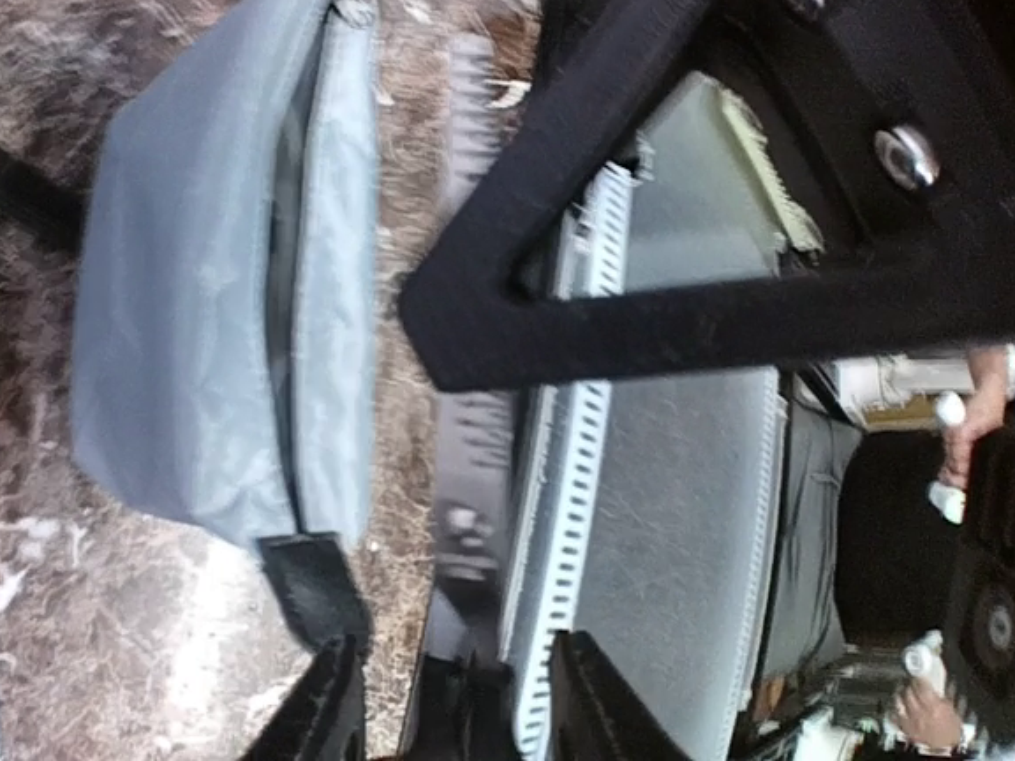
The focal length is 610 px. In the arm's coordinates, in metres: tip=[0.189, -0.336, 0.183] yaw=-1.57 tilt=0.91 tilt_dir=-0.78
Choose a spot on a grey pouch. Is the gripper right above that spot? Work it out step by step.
Grey pouch: at (222, 342)
Going straight down, the gripper lands at: (460, 661)
Error right in the image ≈ -0.014 m
Error up in the image ≈ 0.063 m
Image right, in the arm's axes = (cos(yaw), sin(yaw)) = (cos(-1.57), sin(-1.57)) = (0.001, -1.000)
Image up, in the arm's axes = (-sin(yaw), cos(yaw)) = (1.000, 0.001)
Move = error right × image right + error up × image up = -0.014 × (0.001, -1.000) + 0.063 × (1.000, 0.001) = (0.063, 0.014) m
Goal = tip + move = (0.189, -0.336) + (0.063, 0.014) = (0.252, -0.322) m
Distance to move = √(0.063² + 0.014²) = 0.065 m
Lined up (within 0.02 m)? 0.065 ≥ 0.02, so no
